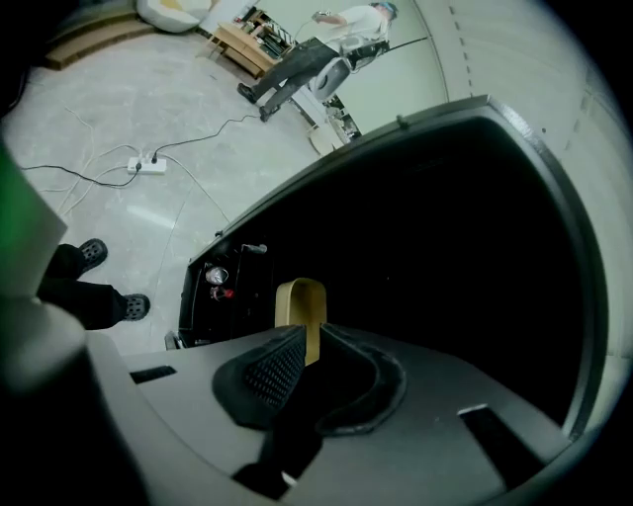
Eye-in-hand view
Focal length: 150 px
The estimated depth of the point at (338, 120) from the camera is 2.26 m.
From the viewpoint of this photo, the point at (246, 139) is 1.10 m away.
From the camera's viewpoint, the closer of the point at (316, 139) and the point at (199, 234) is the point at (199, 234).
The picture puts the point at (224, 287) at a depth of 0.47 m.
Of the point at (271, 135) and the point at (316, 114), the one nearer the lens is the point at (271, 135).
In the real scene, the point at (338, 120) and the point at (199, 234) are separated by 3.04 m, point to point.
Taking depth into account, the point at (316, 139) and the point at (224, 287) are 2.46 m apart.
